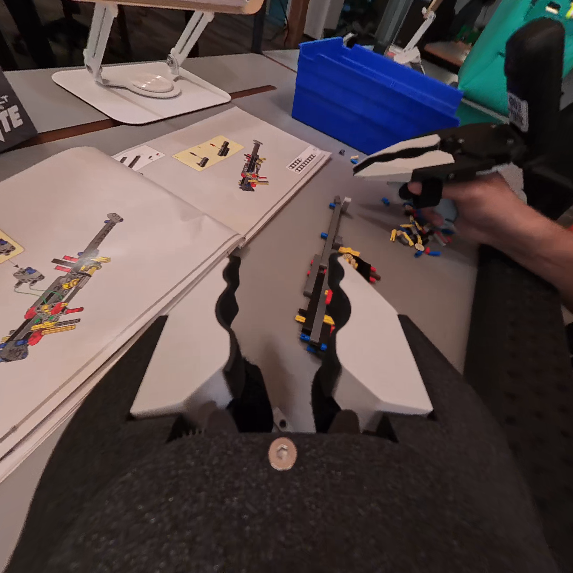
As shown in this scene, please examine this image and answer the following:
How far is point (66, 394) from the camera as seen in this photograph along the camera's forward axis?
0.147 metres

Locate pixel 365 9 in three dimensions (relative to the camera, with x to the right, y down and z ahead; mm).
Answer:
(1452, -5105, 4438)

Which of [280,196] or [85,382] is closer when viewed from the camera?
[85,382]

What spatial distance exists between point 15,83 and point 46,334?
395mm

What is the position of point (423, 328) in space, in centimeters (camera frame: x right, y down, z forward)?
(14.1, 4.3, 24.8)

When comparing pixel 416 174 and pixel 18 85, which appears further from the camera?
pixel 18 85

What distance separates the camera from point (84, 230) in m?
0.209

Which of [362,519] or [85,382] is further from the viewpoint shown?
[85,382]

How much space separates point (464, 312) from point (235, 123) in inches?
16.93

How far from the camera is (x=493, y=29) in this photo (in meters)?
0.905

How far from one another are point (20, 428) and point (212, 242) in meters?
0.172

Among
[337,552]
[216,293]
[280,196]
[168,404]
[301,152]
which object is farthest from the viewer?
[301,152]

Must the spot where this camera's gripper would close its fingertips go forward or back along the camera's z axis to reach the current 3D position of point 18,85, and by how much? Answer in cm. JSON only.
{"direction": "forward", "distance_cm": 16.6}

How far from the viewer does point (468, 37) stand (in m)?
2.761

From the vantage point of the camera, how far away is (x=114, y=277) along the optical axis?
193mm

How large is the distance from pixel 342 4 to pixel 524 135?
5.738 m

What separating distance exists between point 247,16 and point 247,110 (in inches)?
208.09

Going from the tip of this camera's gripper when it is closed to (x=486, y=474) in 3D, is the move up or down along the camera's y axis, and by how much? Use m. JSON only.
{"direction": "down", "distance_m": 0.054}

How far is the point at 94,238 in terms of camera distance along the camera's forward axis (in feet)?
0.683

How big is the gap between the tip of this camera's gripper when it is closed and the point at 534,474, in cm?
22.9

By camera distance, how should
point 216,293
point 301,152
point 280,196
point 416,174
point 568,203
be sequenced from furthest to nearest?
point 568,203 > point 301,152 > point 280,196 > point 416,174 > point 216,293

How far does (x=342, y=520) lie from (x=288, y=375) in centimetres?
15.2

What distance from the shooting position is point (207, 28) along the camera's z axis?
298.3cm

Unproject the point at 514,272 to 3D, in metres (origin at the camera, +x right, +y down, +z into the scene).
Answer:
(0.292, -0.019, 0.309)

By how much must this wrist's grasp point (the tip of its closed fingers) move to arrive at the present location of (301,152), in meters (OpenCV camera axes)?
(0.025, -0.205, 0.239)

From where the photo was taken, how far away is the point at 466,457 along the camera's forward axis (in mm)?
53

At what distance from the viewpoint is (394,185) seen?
29.4 centimetres
